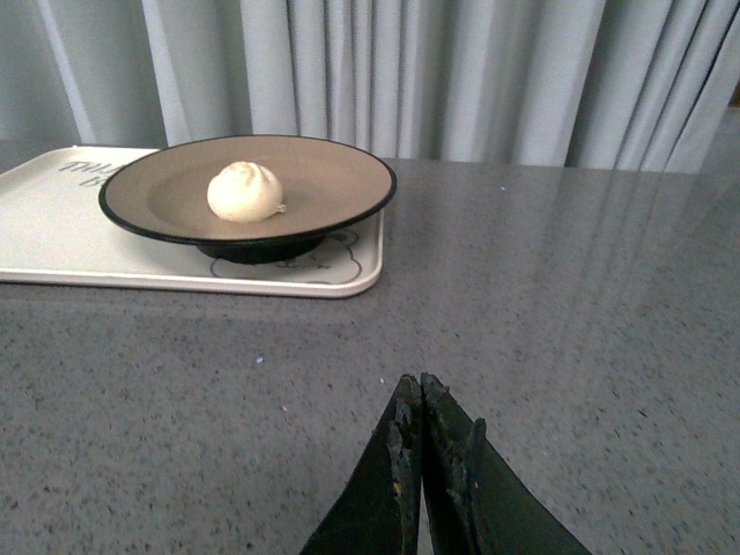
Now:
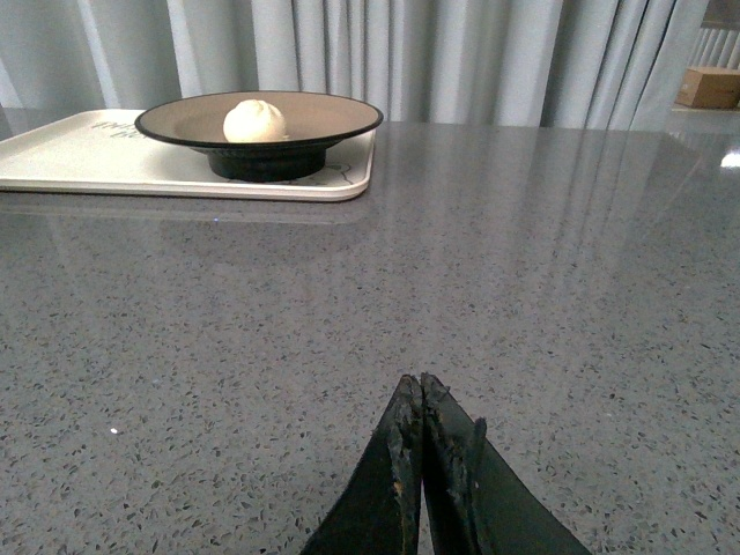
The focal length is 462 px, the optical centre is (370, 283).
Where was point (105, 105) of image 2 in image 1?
[80, 138]
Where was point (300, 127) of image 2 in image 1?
[298, 184]
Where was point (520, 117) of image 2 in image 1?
[545, 154]
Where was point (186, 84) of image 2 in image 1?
[169, 116]
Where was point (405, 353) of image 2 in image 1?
out of view
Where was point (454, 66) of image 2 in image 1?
[472, 98]
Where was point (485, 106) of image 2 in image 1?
[504, 140]
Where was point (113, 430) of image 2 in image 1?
out of view
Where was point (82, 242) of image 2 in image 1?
[26, 373]
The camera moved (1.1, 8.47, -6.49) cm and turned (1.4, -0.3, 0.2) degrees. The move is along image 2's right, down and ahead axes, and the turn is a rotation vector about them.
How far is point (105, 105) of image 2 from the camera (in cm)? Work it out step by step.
In image 1: (80, 138)
Lens distortion: small
Corrected for the turn = (80, 138) rotated by (-1.4, 0.3, -0.2) degrees = (85, 152)
Disparity in y = 152 - 105 = 47 px
Pixels from centre = 152 - 283 = -131 px
Depth = (focal length × move down - pixels from centre × move ahead) / disparity = (462 × 8.47 - (-131) × (-6.49)) / 47 = (3913.14 - 850.19) / 47 = 3062.95 / 47 = 65.2 cm
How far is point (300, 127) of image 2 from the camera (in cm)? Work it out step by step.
In image 1: (298, 184)
Lens distortion: small
Corrected for the turn = (298, 184) rotated by (-1.4, 0.3, -0.2) degrees = (300, 196)
Disparity in y = 196 - 127 = 69 px
Pixels from centre = 196 - 283 = -87 px
Depth = (focal length × move down - pixels from centre × move ahead) / disparity = (462 × 8.47 - (-87) × (-6.49)) / 69 = (3913.14 - 564.63) / 69 = 3348.51 / 69 = 48.5 cm
